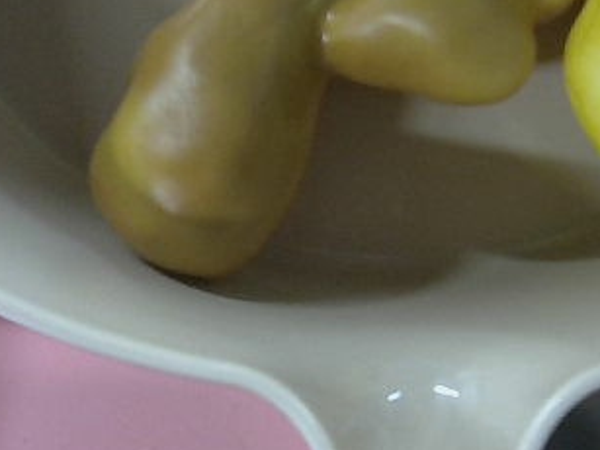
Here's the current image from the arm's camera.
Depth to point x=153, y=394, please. 44.7cm
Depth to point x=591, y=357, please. 13.4cm
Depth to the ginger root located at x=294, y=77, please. 15.8cm
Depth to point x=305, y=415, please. 13.3cm
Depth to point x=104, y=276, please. 15.4cm
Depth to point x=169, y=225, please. 15.5cm
